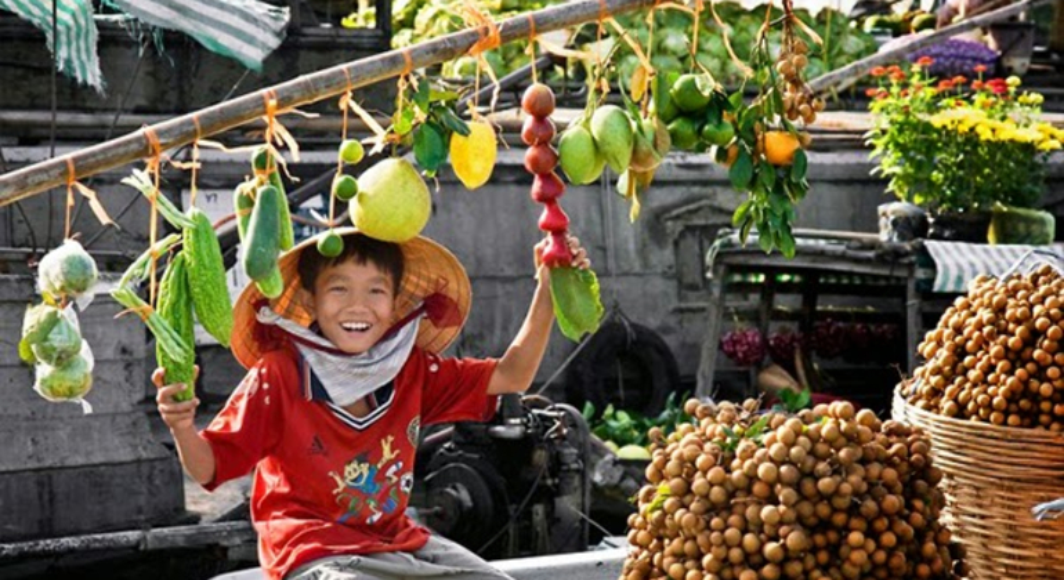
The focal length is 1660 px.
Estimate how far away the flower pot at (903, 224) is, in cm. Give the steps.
Edge pixels: (877, 221), (929, 221)
True span ≈ 27.8 cm
Span in pixels = 929 - 877 = 52 px
Distance from the camera = focal length * true span / span in pixels = 1660 * 27.8 / 52 = 887.5 cm
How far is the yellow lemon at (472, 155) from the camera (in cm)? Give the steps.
Edge pixels: (472, 120), (472, 190)
True span ≈ 14.1 cm
Span in pixels = 190 - 120 = 70 px
Distance from the camera = focal length * true span / span in pixels = 1660 * 14.1 / 70 = 334.4 cm
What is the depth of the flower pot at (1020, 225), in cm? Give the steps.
Edge pixels: (988, 224), (1055, 227)
True span ≈ 38.3 cm
Span in pixels = sqrt((1055 - 988)^2 + (227 - 224)^2) = 67 px
Distance from the camera = focal length * true span / span in pixels = 1660 * 38.3 / 67 = 948.9 cm
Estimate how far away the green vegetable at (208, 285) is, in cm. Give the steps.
Edge pixels: (193, 207), (220, 344)
True span ≈ 25.1 cm
Span in pixels = sqrt((220 - 193)^2 + (344 - 207)^2) = 140 px
Distance from the camera = focal length * true span / span in pixels = 1660 * 25.1 / 140 = 297.6 cm
